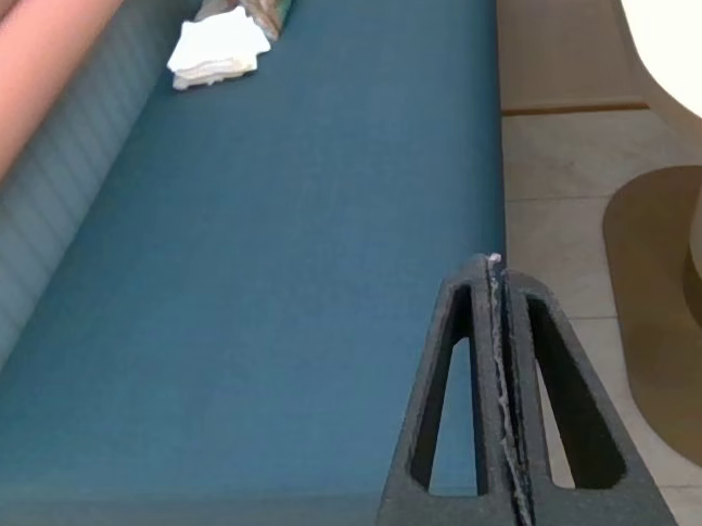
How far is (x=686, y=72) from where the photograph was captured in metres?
0.414

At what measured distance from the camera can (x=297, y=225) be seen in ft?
2.706

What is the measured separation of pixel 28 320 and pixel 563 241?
98.6 cm

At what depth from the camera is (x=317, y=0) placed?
1.238 metres

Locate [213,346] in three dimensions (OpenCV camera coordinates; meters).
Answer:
(-0.133, 0.084, 0.712)

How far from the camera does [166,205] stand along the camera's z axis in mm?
899

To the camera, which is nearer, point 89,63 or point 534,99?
point 89,63

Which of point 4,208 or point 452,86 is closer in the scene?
point 4,208

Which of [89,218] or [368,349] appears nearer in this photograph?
[368,349]

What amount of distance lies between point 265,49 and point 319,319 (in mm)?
583

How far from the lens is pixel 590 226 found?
1412mm

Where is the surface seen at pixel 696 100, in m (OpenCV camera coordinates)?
(0.199, -0.094, 0.393)

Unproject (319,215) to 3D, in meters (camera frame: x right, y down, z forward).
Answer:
(-0.033, -0.054, 0.830)

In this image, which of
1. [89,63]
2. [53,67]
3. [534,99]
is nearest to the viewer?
[53,67]

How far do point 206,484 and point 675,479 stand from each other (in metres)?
0.748

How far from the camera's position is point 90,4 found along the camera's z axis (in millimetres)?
886

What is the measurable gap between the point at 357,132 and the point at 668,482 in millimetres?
689

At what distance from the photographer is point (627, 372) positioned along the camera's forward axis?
115.0 centimetres

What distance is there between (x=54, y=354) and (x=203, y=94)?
47.8 centimetres

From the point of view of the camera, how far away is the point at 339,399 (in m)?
0.639

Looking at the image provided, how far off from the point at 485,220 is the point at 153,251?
37.9 centimetres

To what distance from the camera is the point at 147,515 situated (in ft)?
2.051

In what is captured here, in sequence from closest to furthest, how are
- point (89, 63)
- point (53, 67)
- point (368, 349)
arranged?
point (368, 349) → point (53, 67) → point (89, 63)
